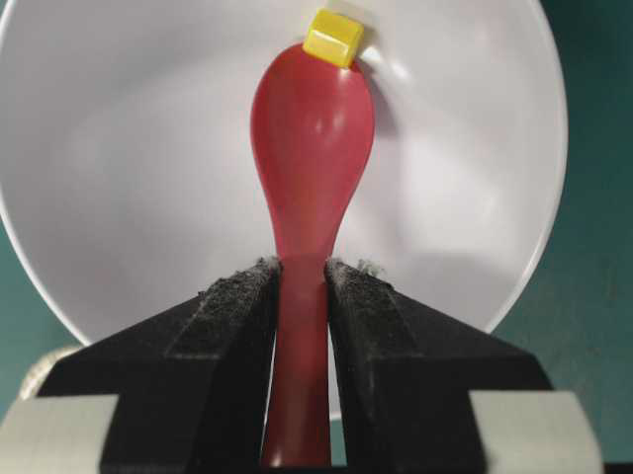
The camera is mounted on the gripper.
camera range to the white bowl located at (x=119, y=168) - 21.8 centimetres
farther item, the yellow hexagonal prism block located at (x=333, y=37) vs the surface at (x=191, y=218) - the surface at (x=191, y=218)
distance between the white bowl located at (x=119, y=168) and the yellow hexagonal prism block located at (x=333, y=37) - 8.4 centimetres
nearer the camera, the surface at (x=173, y=220) or the surface at (x=509, y=239) - the surface at (x=509, y=239)
the surface at (x=509, y=239) / the surface at (x=191, y=218) distance - 11.4 centimetres
distance from the surface at (x=116, y=145) to the surface at (x=173, y=220) - 3.4 centimetres
the surface at (x=162, y=204) depth - 23.1 centimetres
d(the surface at (x=222, y=84), the surface at (x=162, y=204)) - 4.8 centimetres
